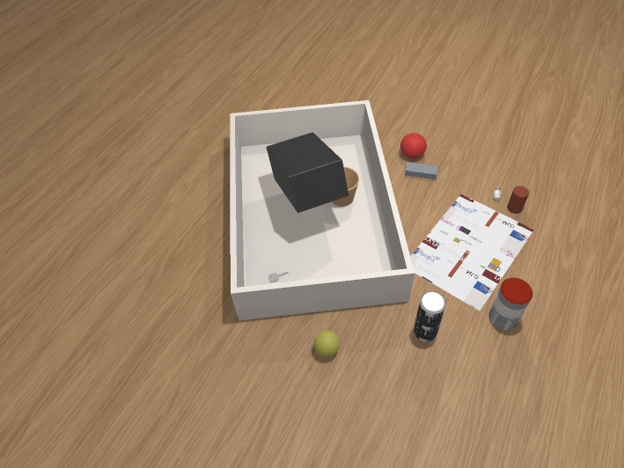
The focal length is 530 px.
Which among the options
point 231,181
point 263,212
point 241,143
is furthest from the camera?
point 241,143

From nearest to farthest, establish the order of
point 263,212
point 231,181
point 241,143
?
point 231,181, point 263,212, point 241,143

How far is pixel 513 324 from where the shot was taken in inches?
45.65

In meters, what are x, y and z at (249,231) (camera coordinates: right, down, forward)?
(-0.164, -0.006, 1.387)

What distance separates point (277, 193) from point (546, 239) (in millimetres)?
714

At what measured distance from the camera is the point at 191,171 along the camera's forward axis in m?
1.54

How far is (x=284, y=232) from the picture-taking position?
4.526ft

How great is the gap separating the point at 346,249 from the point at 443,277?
0.25 m

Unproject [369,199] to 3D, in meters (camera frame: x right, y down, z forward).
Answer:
(0.156, -0.095, 1.437)

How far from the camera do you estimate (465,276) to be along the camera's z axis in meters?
1.27

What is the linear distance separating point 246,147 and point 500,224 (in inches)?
29.81

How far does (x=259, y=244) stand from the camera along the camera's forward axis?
135.9 centimetres

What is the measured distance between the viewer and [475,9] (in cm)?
200.7

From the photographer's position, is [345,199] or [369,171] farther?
[369,171]

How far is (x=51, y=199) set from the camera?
1494 millimetres

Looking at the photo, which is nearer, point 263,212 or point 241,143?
point 263,212

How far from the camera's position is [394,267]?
1297 mm

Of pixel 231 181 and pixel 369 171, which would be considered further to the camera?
pixel 369 171

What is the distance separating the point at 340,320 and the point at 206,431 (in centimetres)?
37.0

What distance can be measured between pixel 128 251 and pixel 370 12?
4.299 feet

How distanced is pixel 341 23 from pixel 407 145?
0.76m

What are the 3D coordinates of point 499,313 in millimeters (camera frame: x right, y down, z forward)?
(408, 173, 1147)

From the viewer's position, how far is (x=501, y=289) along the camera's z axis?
3.647ft
